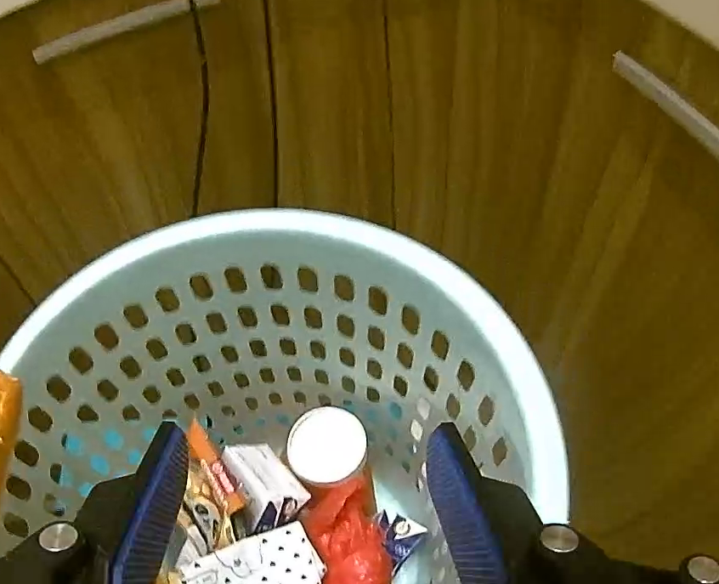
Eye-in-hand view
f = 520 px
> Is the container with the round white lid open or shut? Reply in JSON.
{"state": "shut"}
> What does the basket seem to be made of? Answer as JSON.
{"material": "plastic"}
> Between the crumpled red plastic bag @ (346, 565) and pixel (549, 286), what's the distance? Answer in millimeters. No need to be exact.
259 mm.
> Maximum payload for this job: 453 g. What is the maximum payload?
453 g
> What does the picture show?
A robot gripper is held over a pale blue perforated basket containing small packages, a white-lidded container and a crumpled red bag, with wood-look panels behind.
